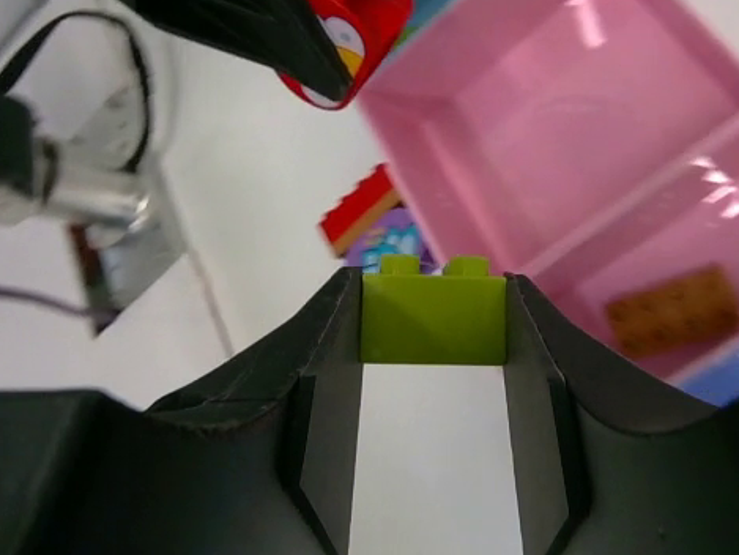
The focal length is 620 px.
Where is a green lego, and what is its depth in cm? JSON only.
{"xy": [419, 317], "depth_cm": 13.3}
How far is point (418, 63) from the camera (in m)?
0.366
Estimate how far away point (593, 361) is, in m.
0.090
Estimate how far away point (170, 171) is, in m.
0.539
